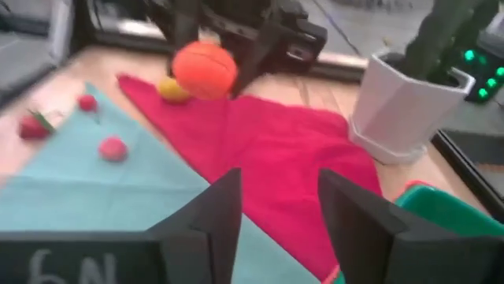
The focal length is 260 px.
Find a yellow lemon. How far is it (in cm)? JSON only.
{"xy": [174, 94], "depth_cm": 42.9}
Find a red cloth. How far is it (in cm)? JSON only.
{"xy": [261, 136], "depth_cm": 40.5}
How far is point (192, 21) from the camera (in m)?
0.240
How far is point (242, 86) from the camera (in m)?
0.229
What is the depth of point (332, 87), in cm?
59.1
